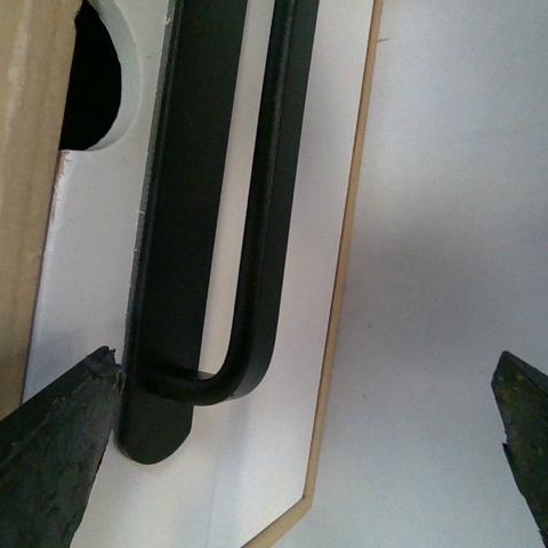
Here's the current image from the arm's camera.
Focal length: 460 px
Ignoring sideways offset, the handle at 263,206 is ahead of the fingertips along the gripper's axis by 29 mm.
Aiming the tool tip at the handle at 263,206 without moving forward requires 9 mm to the left and 26 mm up.
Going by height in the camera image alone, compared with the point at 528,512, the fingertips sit higher.
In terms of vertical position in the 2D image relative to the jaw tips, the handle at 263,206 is further up.
